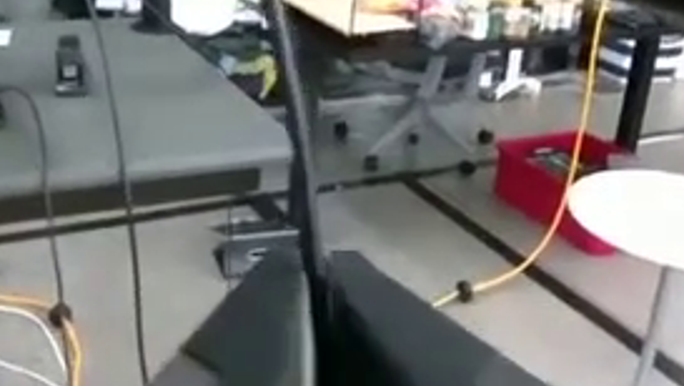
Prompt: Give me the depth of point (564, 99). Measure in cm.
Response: about 387.0 cm

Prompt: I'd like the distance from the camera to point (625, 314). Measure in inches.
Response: about 98.6 in

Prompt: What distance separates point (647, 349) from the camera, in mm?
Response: about 1868 mm

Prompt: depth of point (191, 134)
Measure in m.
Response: about 0.874 m

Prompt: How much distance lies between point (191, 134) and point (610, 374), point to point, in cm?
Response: about 169.2 cm

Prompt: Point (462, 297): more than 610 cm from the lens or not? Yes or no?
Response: no

